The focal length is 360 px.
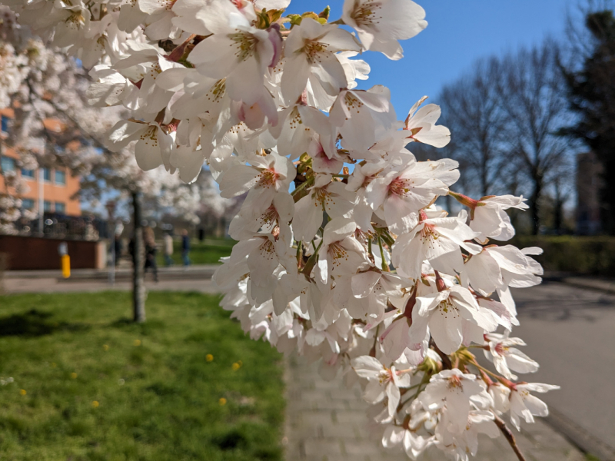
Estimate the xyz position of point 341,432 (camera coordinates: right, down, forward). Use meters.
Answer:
(0.33, 1.94, 3.45)

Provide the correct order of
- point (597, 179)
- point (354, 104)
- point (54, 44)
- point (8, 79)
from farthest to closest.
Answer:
point (597, 179) → point (8, 79) → point (54, 44) → point (354, 104)

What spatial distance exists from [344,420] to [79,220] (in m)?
19.4

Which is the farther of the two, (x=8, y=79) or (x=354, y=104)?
(x=8, y=79)

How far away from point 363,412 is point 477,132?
21.9 m

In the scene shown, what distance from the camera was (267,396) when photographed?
399 cm

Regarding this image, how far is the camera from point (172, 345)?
5.61 meters

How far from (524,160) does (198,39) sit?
25.4 metres

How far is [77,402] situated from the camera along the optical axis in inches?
146

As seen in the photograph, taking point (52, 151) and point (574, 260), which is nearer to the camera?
point (52, 151)

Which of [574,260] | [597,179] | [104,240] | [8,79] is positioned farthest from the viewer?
[597,179]

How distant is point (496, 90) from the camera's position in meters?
20.9

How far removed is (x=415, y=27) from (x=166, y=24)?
1.60ft

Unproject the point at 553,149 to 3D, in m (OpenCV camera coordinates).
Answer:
(14.71, -4.86, 21.62)

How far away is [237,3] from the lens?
2.02ft

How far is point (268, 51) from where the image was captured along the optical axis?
1.81 feet

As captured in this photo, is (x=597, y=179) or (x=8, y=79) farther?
(x=597, y=179)

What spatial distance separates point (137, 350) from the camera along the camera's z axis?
519cm

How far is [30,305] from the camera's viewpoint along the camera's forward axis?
8070 mm

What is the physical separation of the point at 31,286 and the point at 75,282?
5.63 feet

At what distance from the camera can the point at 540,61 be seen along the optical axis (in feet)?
63.7

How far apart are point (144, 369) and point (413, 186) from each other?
4.87 m

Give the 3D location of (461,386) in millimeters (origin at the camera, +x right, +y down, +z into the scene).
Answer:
(397, 401, 930)
